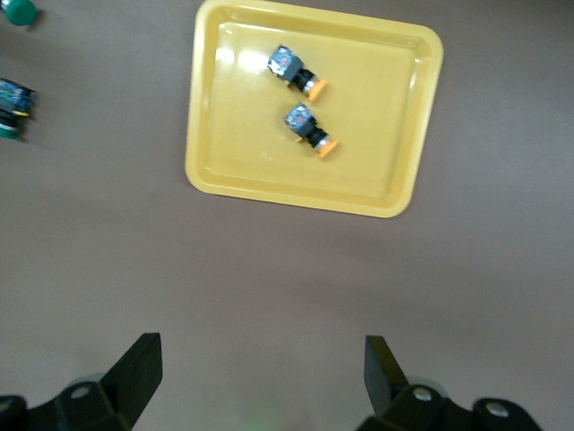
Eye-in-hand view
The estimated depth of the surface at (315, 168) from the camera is 0.524 m.
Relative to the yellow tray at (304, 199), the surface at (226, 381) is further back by 0.098 m.
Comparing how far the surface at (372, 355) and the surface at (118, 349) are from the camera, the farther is the surface at (118, 349).
